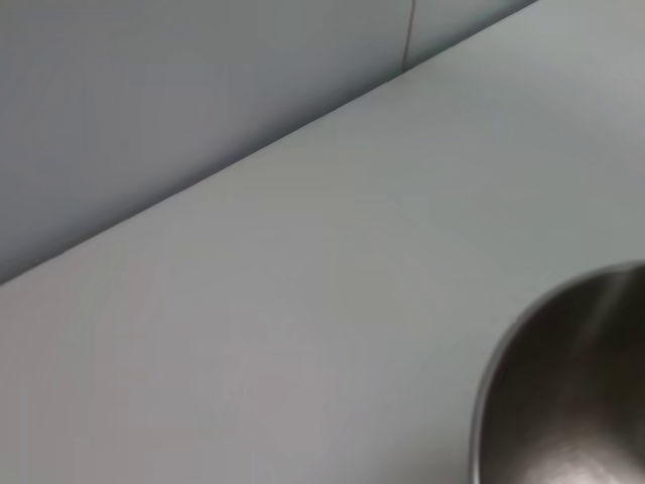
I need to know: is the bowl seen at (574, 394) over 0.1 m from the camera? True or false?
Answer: true
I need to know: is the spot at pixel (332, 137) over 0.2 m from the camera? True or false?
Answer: true
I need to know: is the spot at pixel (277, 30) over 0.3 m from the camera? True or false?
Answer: true
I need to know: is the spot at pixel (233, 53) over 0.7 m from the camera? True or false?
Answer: false
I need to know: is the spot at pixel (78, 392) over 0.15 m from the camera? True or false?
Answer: true
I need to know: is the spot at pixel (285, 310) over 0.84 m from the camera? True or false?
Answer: false
